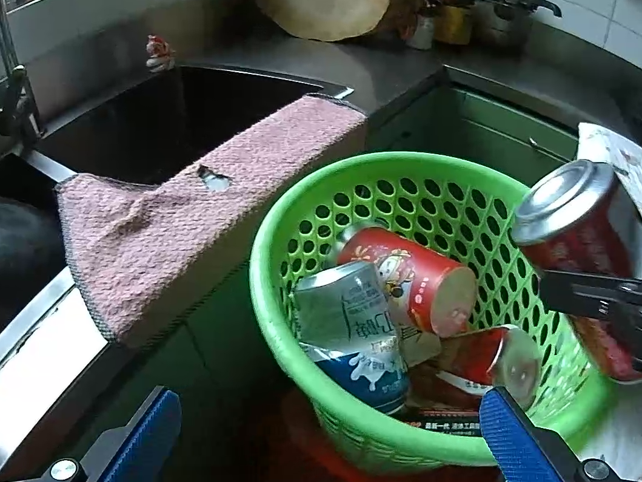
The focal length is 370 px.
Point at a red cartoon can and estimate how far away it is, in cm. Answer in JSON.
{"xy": [430, 288], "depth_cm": 25.7}
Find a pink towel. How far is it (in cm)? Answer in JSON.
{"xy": [143, 250], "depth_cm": 26.7}
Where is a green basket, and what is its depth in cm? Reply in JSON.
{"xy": [456, 206], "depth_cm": 34.3}
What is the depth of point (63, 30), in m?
0.406
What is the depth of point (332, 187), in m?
0.300
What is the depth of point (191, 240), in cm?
27.6
